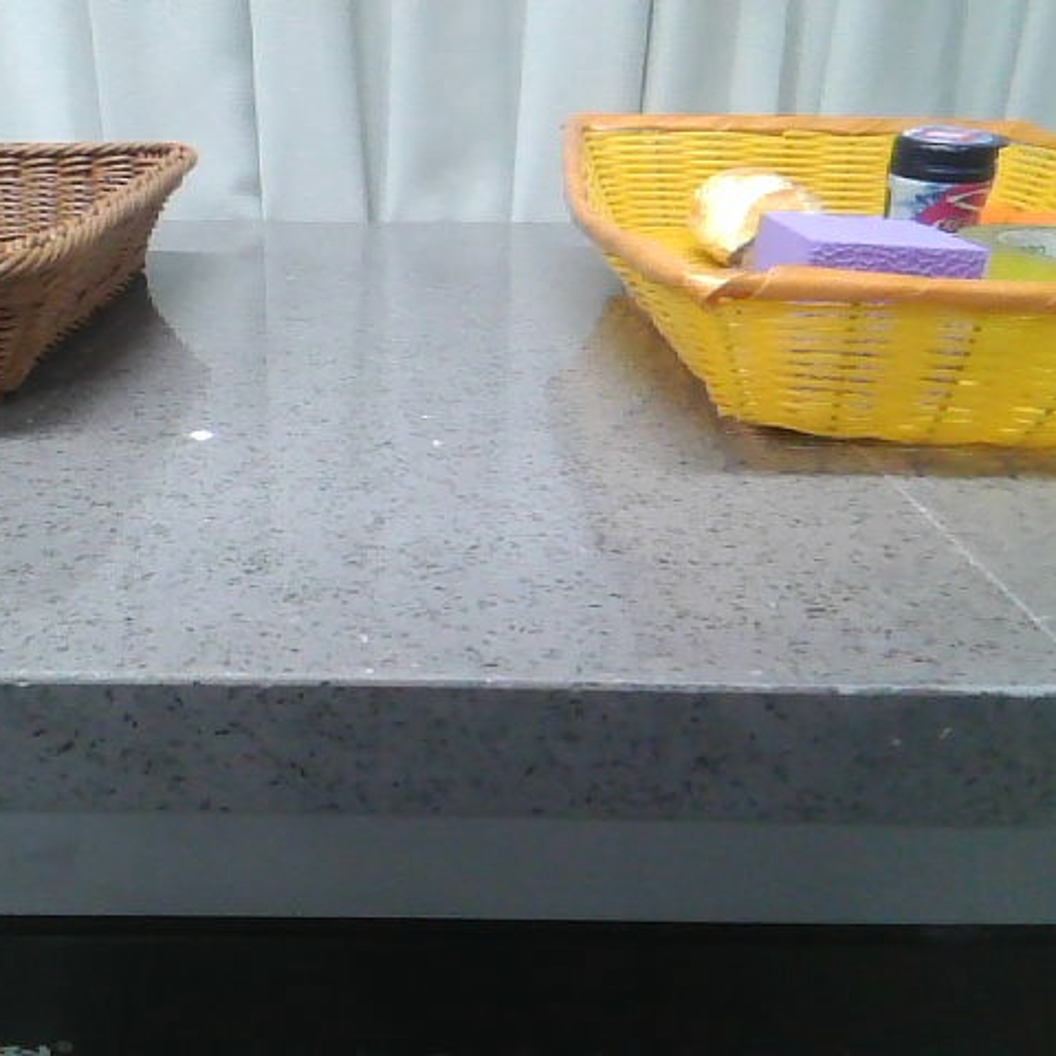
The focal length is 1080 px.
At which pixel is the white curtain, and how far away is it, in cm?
(287, 111), 79.8 cm
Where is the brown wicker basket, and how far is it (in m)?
(71, 223), 0.669 m
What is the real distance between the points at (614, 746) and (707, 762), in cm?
2.3
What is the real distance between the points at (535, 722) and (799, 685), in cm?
6.2
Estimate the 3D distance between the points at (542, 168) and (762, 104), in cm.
17.4
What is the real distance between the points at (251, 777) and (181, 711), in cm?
2.4
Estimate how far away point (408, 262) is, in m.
0.849
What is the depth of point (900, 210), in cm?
54.0
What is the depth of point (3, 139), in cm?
83.3
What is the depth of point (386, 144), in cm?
84.0
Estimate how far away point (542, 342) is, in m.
0.859
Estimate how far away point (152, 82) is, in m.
0.796
